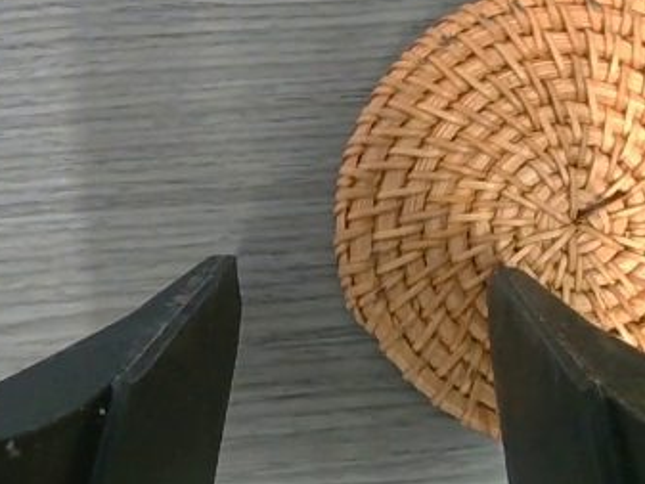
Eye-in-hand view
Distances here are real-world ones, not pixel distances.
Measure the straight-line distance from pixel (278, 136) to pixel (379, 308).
Pixel (278, 136) and pixel (379, 308) are 4.2 cm apart.
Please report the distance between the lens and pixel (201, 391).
Pixel (201, 391) is at a depth of 12.0 cm.
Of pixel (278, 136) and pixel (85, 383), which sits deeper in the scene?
For pixel (278, 136) versus pixel (85, 383), the deeper object is pixel (278, 136).
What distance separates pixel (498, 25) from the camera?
From the viewpoint of this photo, pixel (498, 25) is 14.9 cm away.
